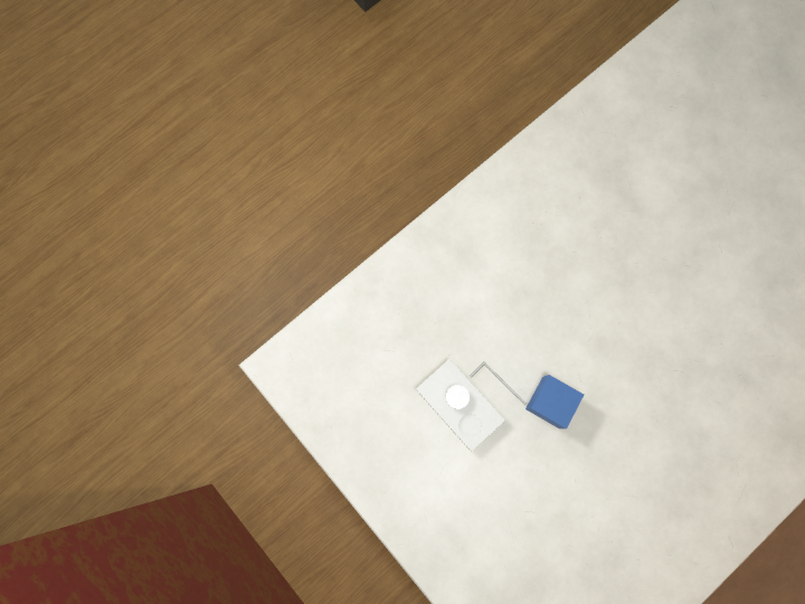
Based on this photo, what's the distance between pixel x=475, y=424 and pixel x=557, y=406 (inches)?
3.9
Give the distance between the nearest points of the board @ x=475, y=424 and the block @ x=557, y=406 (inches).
1.2
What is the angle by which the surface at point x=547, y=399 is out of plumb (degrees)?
90
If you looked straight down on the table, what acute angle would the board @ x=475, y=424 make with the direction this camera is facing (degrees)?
41
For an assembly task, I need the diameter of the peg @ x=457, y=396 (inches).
1.1
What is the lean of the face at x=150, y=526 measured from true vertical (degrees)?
0
